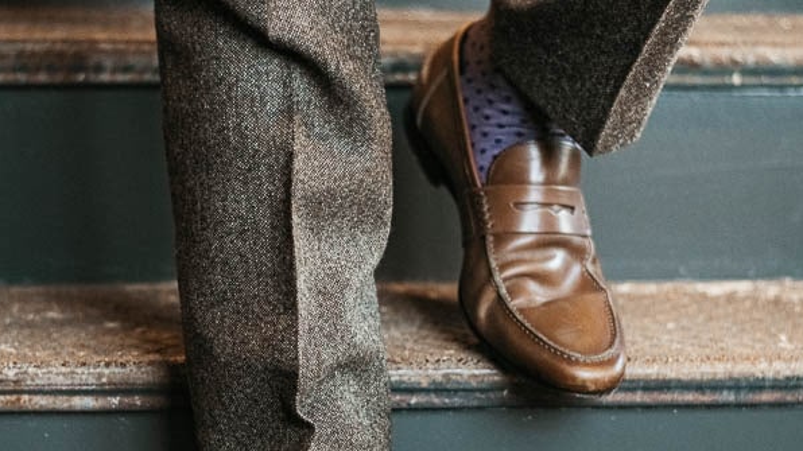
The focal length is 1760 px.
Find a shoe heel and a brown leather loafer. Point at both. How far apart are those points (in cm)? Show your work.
Shoe heel: pixel (422, 150), depth: about 130.4 cm
Brown leather loafer: pixel (520, 243), depth: about 120.0 cm
Difference across the image: about 9.7 cm
Depth difference = 130.4 - 120.0 = 10.4 cm
Distance = sqrt(difference across the image^2 + depth difference^2) = sqrt(9.7^2 + 10.4^2) = 14.2 cm
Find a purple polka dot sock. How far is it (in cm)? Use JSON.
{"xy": [495, 104], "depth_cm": 122.4}
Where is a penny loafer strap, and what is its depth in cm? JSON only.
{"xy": [536, 209], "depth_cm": 120.8}
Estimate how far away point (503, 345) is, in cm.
117.9
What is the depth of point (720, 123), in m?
1.355
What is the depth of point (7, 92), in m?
1.311
